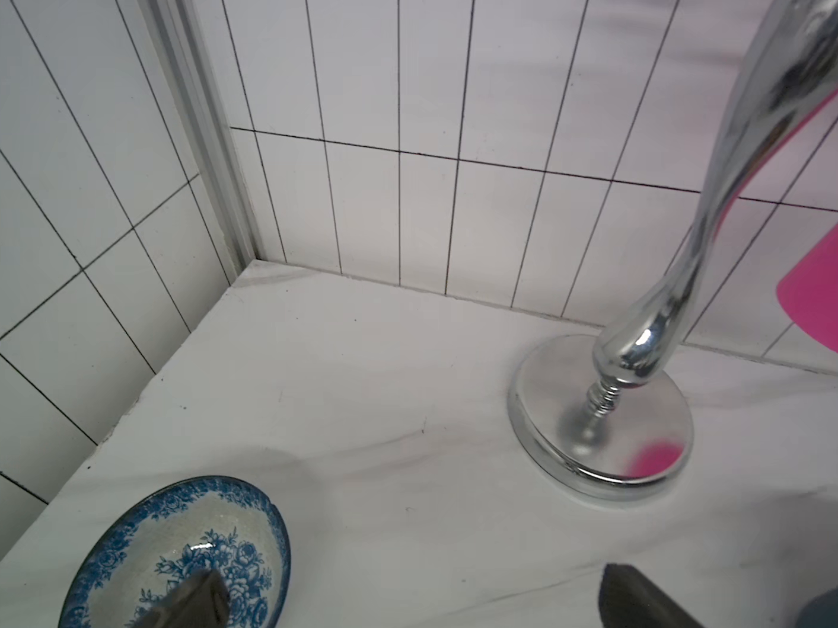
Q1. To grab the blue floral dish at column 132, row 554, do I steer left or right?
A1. left

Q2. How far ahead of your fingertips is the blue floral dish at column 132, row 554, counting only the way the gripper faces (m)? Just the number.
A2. 0.11

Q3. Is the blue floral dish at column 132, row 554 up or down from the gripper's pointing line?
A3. down

